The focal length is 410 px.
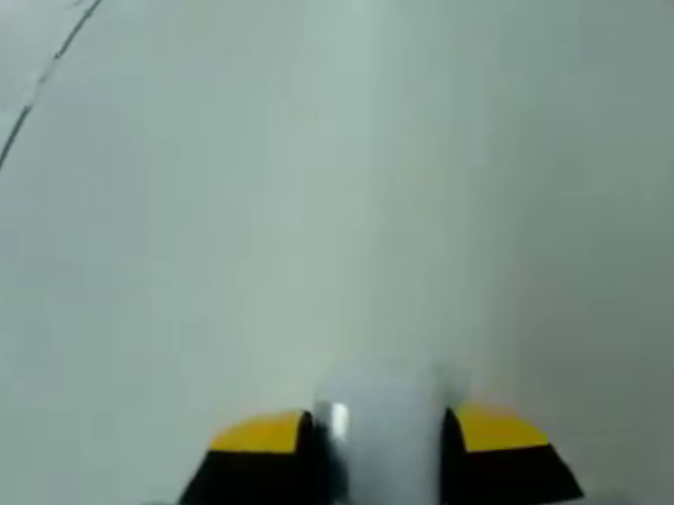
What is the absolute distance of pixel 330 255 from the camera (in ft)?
0.510

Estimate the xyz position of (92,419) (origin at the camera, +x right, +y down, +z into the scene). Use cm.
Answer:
(-11.6, 8.0, 15.3)

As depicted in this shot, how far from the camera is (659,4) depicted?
0.541 ft

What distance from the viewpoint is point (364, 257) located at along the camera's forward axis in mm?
152

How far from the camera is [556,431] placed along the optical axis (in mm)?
117

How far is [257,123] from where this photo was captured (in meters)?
0.184

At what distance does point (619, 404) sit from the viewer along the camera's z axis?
0.113 metres

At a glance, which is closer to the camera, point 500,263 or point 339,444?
point 339,444

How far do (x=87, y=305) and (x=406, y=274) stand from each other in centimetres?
15.4

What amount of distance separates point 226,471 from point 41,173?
0.243 m

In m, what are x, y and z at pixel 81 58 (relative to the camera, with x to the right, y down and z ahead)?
(-0.214, -0.152, 0.252)

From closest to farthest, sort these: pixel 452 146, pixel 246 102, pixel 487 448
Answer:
1. pixel 487 448
2. pixel 452 146
3. pixel 246 102

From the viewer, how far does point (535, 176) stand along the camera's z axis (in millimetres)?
148

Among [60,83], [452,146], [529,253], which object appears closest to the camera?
[529,253]

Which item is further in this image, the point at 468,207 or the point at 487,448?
the point at 468,207

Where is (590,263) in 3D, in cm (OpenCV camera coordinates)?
(9.7, 0.5, 13.3)

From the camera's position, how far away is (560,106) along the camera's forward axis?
15.6 centimetres

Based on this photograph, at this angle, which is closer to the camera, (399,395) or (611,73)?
(399,395)

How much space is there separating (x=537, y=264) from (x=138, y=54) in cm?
27.2

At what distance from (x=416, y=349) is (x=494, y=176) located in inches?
2.96

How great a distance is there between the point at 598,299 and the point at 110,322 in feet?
0.683

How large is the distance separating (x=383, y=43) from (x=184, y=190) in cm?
12.4

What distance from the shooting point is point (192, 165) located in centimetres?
18.4
